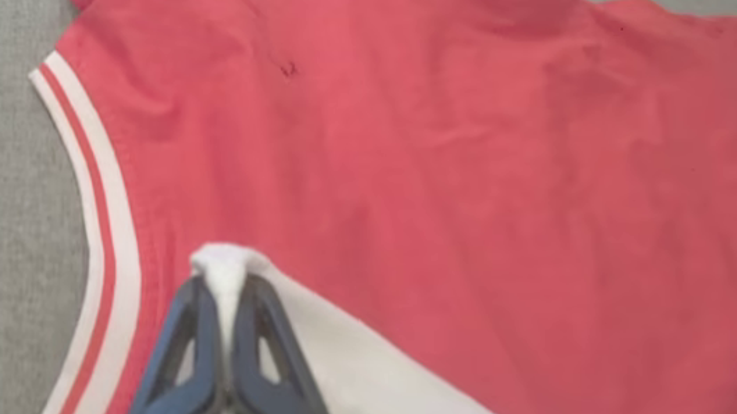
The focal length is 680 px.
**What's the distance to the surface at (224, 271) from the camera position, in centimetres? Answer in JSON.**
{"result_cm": 9.5}

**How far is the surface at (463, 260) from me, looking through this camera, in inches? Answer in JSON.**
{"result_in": 10.1}

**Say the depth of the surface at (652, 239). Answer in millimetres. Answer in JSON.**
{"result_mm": 304}

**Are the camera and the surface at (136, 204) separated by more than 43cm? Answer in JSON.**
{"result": false}

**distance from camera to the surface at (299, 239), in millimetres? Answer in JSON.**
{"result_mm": 220}

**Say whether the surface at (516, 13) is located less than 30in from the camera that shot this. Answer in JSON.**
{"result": true}

